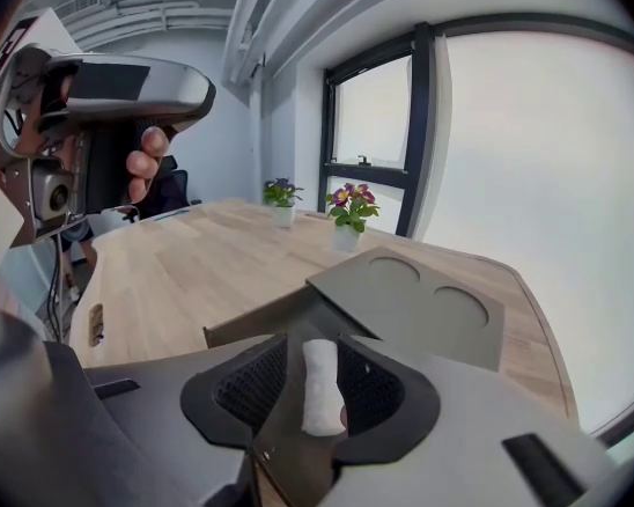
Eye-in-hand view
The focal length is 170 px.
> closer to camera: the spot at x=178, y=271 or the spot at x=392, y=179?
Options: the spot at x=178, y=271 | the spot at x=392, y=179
the spot at x=178, y=271
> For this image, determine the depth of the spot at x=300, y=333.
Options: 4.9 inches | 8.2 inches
8.2 inches
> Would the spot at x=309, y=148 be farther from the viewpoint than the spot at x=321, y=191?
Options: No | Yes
No
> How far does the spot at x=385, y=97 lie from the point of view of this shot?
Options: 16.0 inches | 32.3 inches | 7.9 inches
32.3 inches
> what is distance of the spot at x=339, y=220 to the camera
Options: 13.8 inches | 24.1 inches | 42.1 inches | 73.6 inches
13.8 inches
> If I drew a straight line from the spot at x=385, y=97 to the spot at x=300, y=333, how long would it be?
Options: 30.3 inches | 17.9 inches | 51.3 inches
51.3 inches
